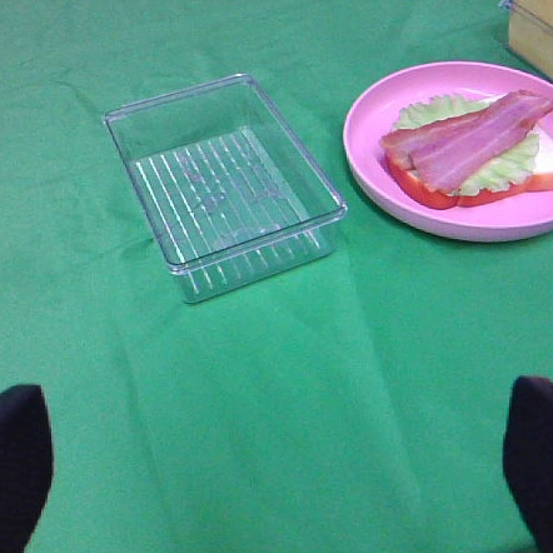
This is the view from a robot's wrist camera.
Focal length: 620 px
Please report the distance between the lens and the plate at <527, 214>. Give it in cm. Answer in JSON.
=> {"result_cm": 47.9}
is the plate at <527, 214> on the gripper's right side
Answer in JSON.
=> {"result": true}
